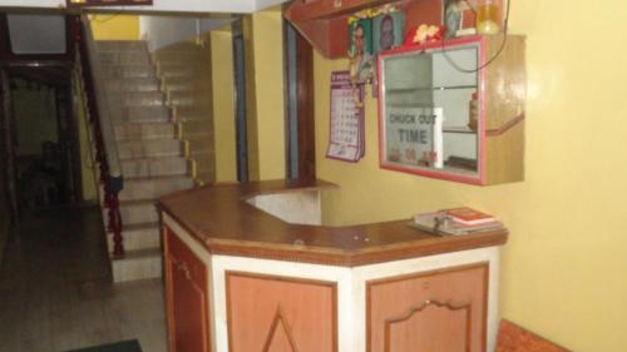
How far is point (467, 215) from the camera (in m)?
2.326
